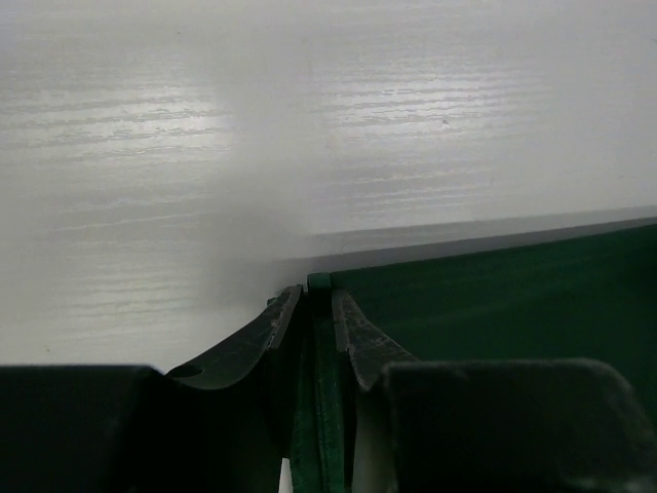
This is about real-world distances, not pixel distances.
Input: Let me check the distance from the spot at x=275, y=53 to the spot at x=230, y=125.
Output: 30 millimetres.
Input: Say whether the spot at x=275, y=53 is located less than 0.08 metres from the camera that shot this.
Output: No.
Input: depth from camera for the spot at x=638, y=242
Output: 189 millimetres.
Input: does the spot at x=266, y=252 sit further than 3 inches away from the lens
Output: Yes.
